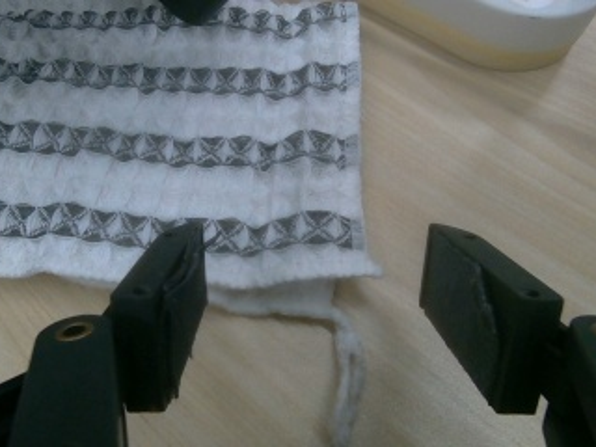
The depth at the point at (94,189) is 13.5 cm.
The depth at the point at (397,38) is 18.3 cm.
The depth at the point at (559,393) is 6.6 cm.
The depth at the point at (239,341) is 11.9 cm.
